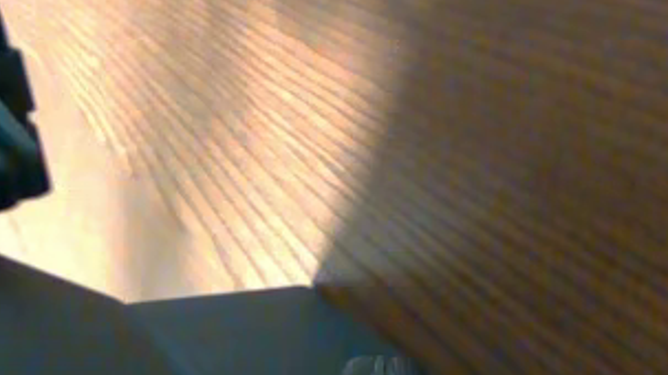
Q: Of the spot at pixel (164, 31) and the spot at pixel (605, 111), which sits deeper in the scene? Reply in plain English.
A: The spot at pixel (164, 31) is more distant.
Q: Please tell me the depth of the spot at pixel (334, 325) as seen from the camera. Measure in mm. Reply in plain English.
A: Roughly 283 millimeters.
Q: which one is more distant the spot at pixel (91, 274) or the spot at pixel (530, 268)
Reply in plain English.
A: The more distant is the spot at pixel (91, 274).
